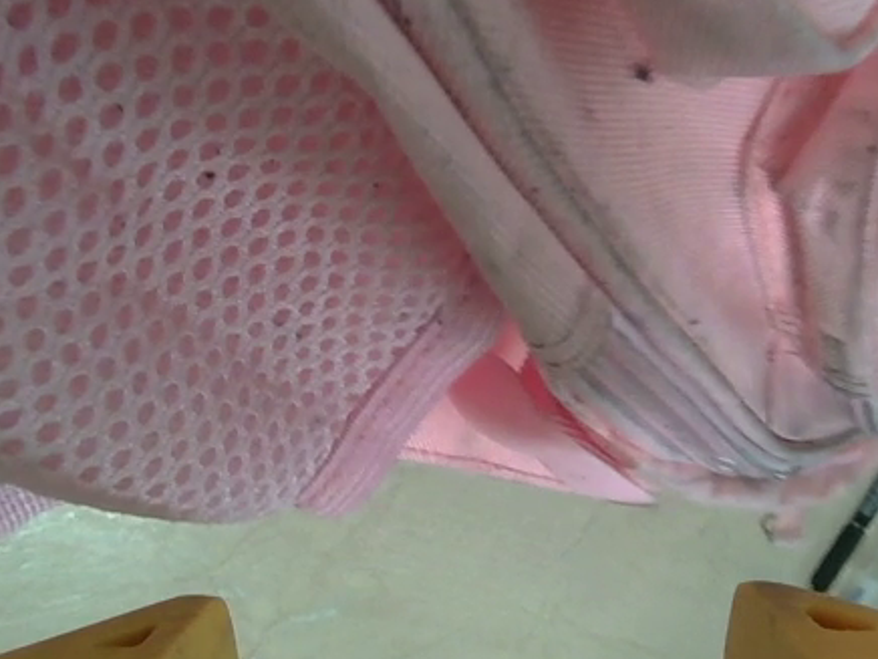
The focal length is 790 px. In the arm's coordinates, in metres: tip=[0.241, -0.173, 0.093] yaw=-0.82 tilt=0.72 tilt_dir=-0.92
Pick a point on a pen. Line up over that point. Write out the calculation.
Pen: at (870, 514)
Going straight down, the gripper lands at: (194, 361)
Offset right in the image ~ 0.357 m
Offset up in the image ~ -0.235 m
Image right, in the arm's axes = (cos(yaw), sin(yaw)) = (cos(-0.82), sin(-0.82)) = (0.682, -0.731)
Image up, in the arm's axes = (-sin(yaw), cos(yaw)) = (0.731, 0.682)
Move = offset right * image right + offset up * image up = 0.357 * (0.682, -0.731) + (-0.235) * (0.731, 0.682) = (0.072, -0.421) m
Goal = tip + move = (0.241, -0.173) + (0.072, -0.421) = (0.313, -0.594) m
Length of the move = sqrt(0.072**2 + (-0.421)**2) = 0.427 m
Lined up before the move (within 0.02 m)? 0.427 >= 0.02, so no
